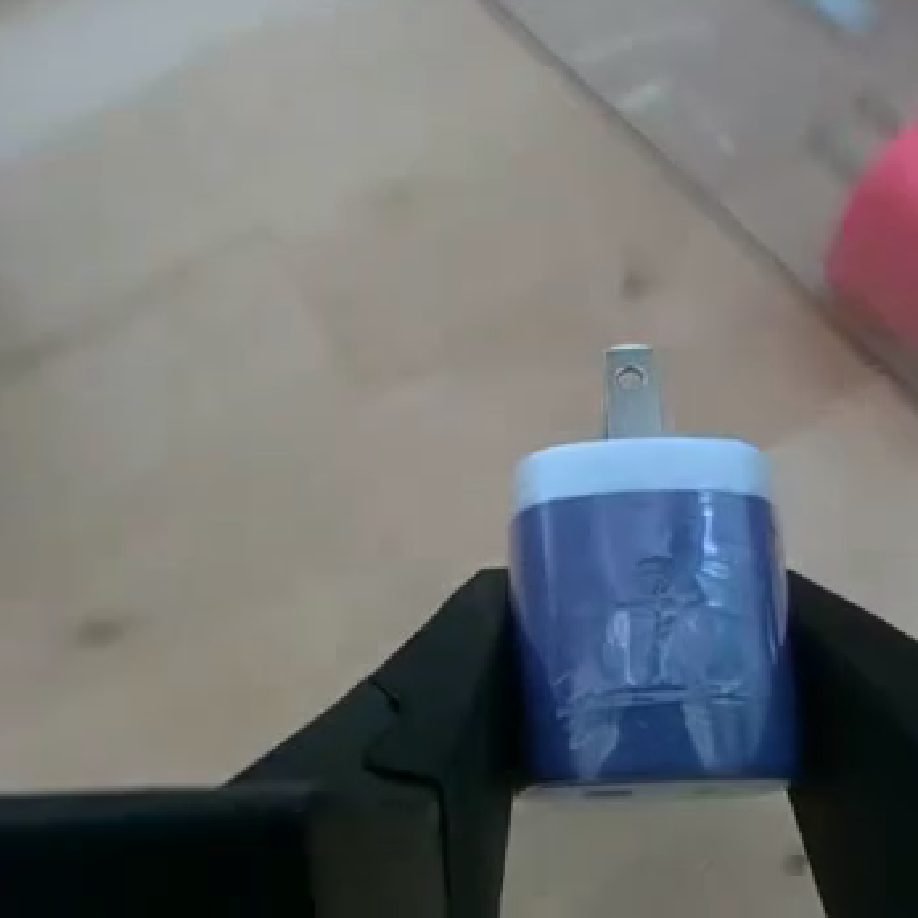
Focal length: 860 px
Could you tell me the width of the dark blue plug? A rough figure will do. About 1 inch.
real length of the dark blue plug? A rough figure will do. It's about 2 inches long.
